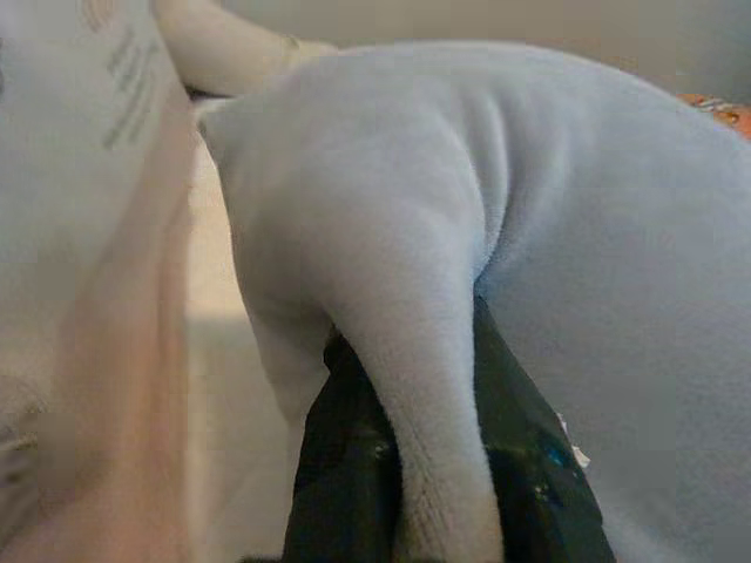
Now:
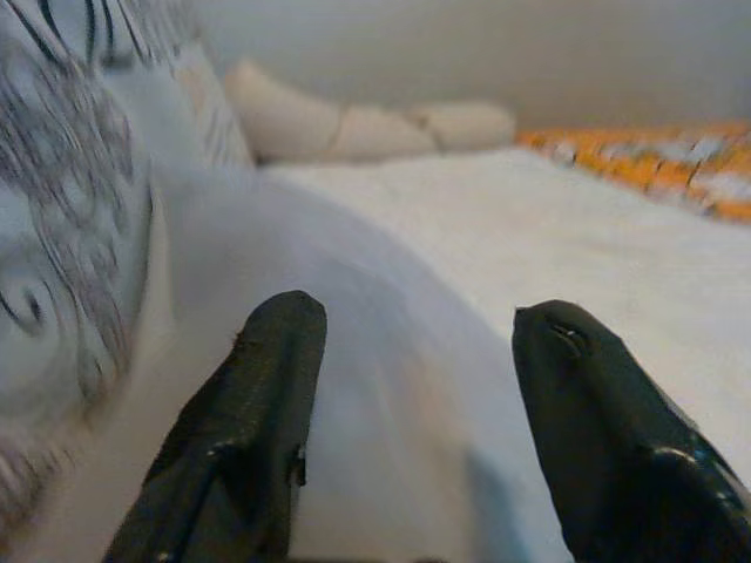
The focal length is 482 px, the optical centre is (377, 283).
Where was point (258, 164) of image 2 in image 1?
[192, 96]
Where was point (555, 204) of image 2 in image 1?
hidden
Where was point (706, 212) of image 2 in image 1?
hidden
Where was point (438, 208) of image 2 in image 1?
hidden
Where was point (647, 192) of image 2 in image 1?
hidden
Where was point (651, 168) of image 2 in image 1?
hidden
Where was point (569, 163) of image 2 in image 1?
hidden
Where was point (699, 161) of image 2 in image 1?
hidden
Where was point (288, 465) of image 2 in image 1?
on the gripper
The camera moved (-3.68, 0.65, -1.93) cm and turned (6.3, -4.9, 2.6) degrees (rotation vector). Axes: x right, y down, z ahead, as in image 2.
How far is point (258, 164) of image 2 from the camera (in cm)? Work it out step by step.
Same point in image 1: (192, 96)
Lens distortion: small
Corrected for the turn = (192, 96) rotated by (-6.3, 4.9, -2.6) degrees = (237, 166)
Disparity in x = 237 - 258 = -21 px
Pixels from centre = 237 - 377 = -140 px
Depth = (focal length * move right - pixels from centre * move ahead) / disparity = (482 * (-3.68) - (-140) * (-1.93)) / (-21) = (-1773.76 - 270.2) / (-21) = -2043.96 / (-21) = 97.3 cm
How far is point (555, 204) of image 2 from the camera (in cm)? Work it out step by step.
Same point in image 1: hidden, so can't triangulate
Estimated depth: about 84.7 cm
